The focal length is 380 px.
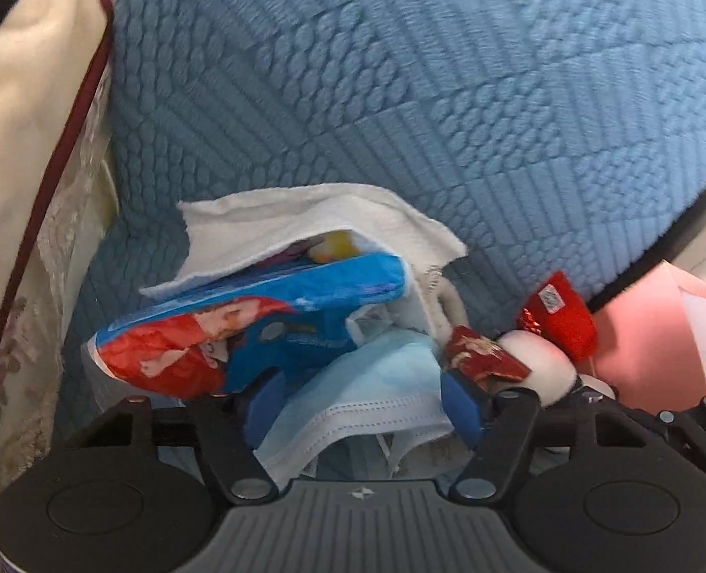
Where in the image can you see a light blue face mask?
[365,400]

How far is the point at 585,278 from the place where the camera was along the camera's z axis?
25.4cm

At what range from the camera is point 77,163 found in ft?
0.49

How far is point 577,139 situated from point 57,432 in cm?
33.1

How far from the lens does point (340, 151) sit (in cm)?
20.0

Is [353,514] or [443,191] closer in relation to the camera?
[353,514]

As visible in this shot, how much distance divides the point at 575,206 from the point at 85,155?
288mm

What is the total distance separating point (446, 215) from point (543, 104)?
0.305 ft

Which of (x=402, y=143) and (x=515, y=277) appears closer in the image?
(x=402, y=143)

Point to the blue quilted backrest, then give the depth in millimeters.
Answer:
[416,94], 171 millimeters

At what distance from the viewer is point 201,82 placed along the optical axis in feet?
0.53

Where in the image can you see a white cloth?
(304, 221)

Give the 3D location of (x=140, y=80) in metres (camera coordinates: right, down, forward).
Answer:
(-0.111, -0.107, 0.155)

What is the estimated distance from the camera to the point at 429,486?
6.1 cm

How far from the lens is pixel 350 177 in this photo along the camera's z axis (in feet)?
0.70

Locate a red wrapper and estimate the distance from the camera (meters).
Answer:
(482, 364), 0.197 meters

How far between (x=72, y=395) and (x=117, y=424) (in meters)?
0.13

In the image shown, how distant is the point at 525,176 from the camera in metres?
0.20

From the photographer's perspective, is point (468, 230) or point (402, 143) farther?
point (468, 230)

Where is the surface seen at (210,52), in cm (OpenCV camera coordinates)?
(-7.0, -11.3, 15.0)

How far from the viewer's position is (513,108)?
0.17 meters
